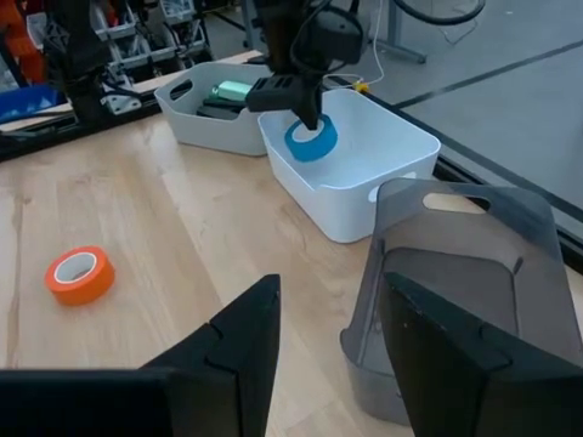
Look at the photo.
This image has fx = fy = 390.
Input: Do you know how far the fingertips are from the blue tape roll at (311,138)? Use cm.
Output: 39.0 centimetres
